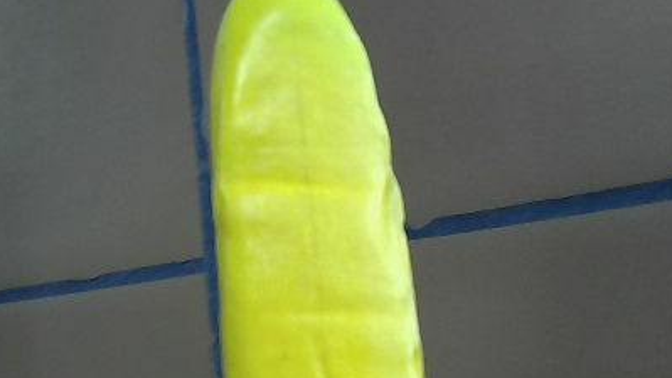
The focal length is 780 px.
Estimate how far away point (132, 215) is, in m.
0.511
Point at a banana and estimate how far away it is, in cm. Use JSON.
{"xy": [320, 331], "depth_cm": 13.4}
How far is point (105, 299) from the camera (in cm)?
51.2
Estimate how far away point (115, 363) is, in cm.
50.0
